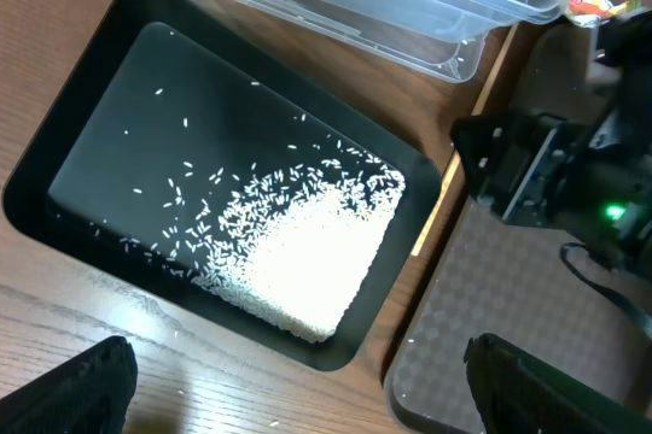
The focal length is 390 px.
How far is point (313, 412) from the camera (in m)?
0.35
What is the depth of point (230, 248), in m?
0.32
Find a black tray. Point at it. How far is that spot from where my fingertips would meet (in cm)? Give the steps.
Where the fingertips would meet: at (295, 356), depth ≈ 9.5 cm
Black tray: at (45, 216), depth ≈ 28.5 cm
Ahead = object depth − fingertip depth = 28.5 − 9.5 = 19.0 cm
Right of the fingertips ≈ -18.5 cm
Down from the fingertips ≈ -3.5 cm
Total distance = √(ahead² + right² + down²) = √(19.0² + (-18.5)² + (-3.5)²) = 26.7 cm
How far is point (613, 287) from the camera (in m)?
0.40
